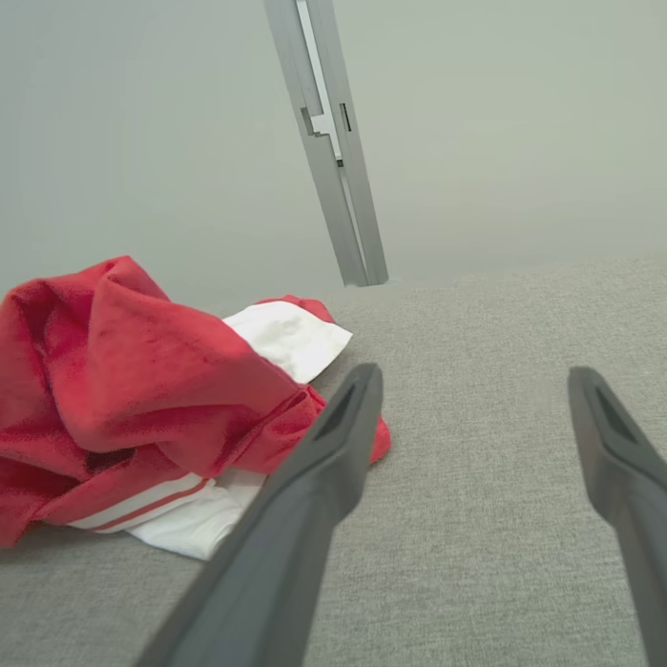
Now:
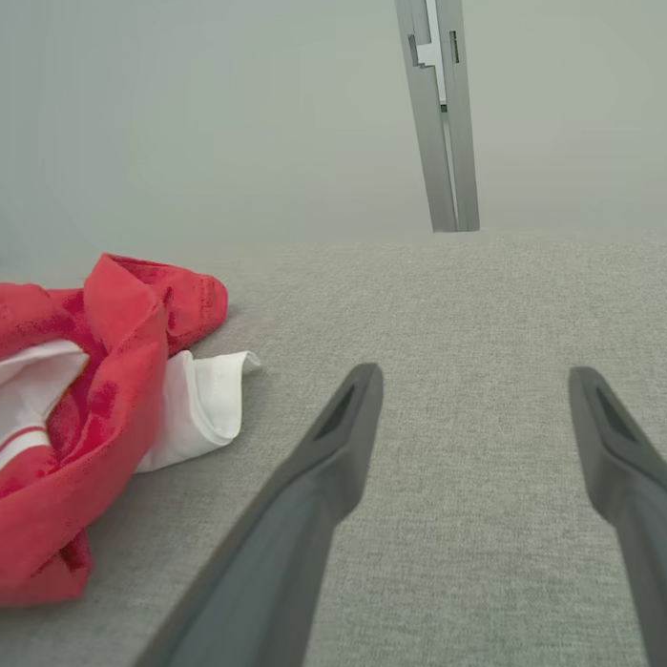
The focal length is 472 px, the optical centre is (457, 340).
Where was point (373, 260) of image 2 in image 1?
hidden
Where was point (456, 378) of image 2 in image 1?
hidden
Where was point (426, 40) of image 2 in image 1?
[318, 111]
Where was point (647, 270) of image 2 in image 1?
[516, 306]
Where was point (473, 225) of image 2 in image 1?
[382, 275]
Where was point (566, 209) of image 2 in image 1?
[465, 251]
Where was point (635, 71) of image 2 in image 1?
[508, 127]
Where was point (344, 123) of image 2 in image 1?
[246, 186]
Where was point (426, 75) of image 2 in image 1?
[320, 140]
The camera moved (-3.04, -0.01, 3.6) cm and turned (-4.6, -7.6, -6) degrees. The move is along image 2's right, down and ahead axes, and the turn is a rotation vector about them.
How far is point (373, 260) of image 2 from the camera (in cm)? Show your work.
In image 1: hidden, so can't triangulate
Estimated depth ≈ 38.1 cm
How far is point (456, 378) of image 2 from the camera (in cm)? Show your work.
In image 1: hidden, so can't triangulate
Estimated depth ≈ 24.4 cm
